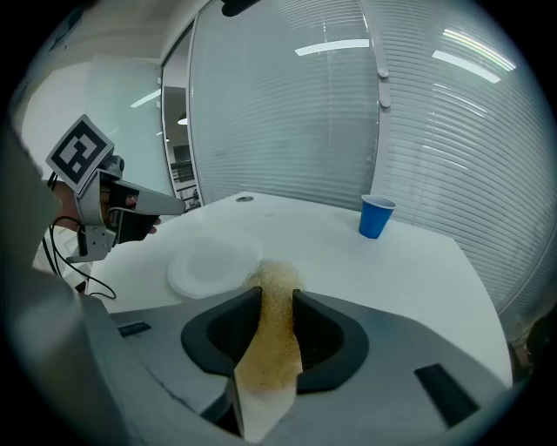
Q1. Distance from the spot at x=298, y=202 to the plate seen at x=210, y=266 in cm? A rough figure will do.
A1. 32 centimetres

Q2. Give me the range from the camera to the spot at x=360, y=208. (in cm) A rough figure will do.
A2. 40 centimetres

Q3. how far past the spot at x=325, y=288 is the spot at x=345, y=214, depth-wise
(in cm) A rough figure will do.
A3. 19 centimetres

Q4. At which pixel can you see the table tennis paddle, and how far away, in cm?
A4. not in view

